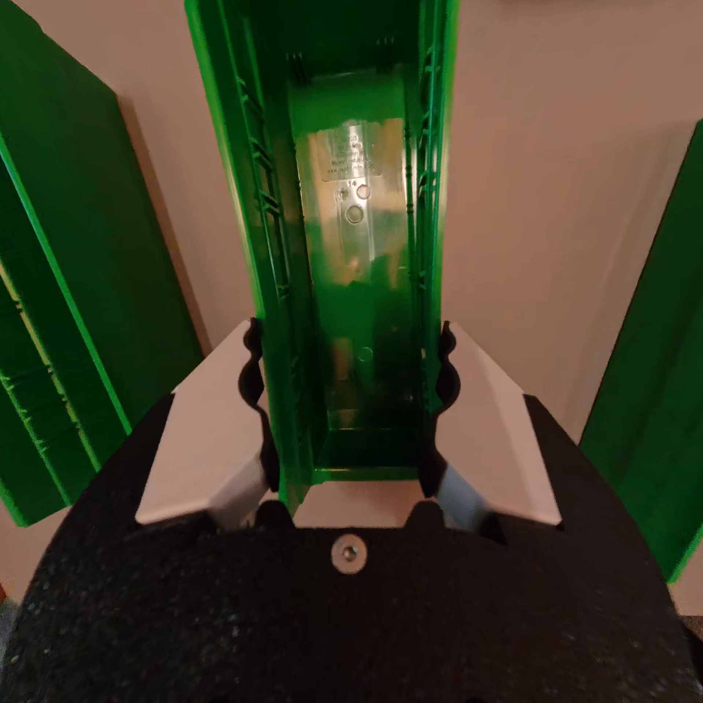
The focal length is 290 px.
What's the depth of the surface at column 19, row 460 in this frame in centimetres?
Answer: 19
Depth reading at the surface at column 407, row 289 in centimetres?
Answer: 20
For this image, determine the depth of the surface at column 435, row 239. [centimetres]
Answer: 13
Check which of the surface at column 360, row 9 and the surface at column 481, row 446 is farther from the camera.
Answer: surface at column 360, row 9
